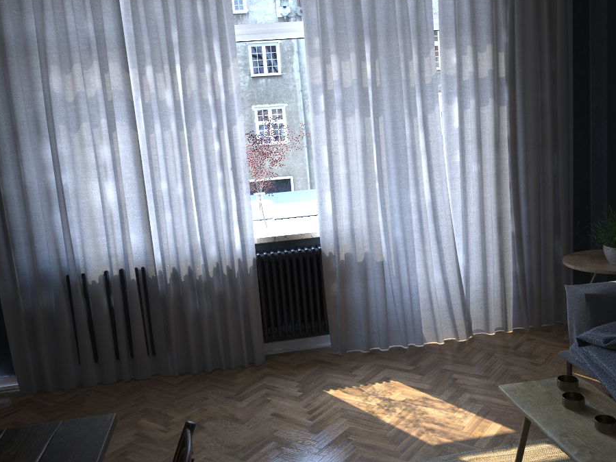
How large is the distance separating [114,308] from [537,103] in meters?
3.10

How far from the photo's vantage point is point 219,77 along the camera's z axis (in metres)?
3.81

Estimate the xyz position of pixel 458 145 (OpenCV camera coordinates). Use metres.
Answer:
(1.01, -0.57, 4.06)

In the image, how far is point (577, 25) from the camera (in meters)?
4.24

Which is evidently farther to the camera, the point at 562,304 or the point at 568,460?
the point at 562,304

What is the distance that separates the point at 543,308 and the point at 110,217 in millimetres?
3041

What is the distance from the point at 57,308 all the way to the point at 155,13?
1921 millimetres

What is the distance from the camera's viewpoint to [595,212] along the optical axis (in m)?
4.41

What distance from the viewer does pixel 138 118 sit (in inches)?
148

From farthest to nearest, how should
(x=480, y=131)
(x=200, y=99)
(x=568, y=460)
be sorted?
(x=480, y=131) → (x=200, y=99) → (x=568, y=460)

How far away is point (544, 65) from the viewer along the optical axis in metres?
4.04

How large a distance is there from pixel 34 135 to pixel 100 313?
1164 millimetres

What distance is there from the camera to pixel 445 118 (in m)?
4.03

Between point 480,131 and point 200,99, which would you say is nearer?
point 200,99

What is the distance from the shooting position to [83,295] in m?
3.91

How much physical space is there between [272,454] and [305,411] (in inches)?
17.7

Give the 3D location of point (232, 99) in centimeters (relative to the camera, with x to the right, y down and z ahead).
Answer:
(-47, -82, 379)

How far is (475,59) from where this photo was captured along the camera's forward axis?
3.97 meters

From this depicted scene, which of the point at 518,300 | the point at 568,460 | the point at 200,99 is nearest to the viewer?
the point at 568,460

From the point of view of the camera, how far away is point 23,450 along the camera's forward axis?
1685 millimetres

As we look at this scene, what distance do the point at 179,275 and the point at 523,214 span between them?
2.37m

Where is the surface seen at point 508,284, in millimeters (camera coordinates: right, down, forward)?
(1408, 377, 4229)

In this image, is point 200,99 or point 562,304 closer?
point 200,99
